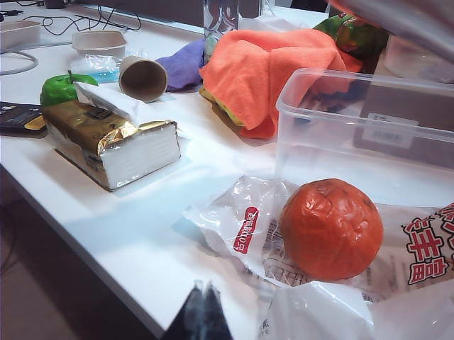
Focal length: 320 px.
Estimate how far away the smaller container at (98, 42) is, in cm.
64.6
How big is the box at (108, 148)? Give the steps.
True size ≈ 15.3 cm
Edges: (53, 137), (172, 162)
Size in pixels = √((172 - 53)² + (162 - 137)²) = 122 px
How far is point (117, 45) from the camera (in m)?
0.716
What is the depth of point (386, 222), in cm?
25.9
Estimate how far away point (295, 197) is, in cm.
23.9
